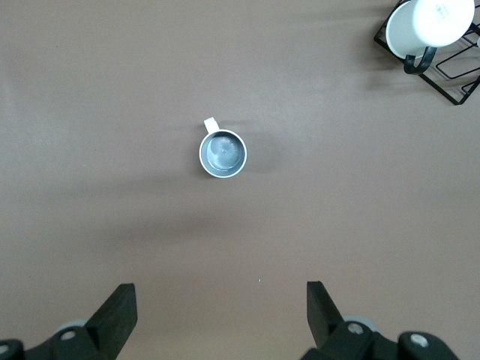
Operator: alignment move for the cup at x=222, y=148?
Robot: The offset is 24mm to the left and 77mm up.
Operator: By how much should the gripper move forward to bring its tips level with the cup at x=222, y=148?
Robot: 425mm or so.
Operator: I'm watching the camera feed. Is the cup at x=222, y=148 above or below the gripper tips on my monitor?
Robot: In the shot, the cup at x=222, y=148 is above the gripper tips.
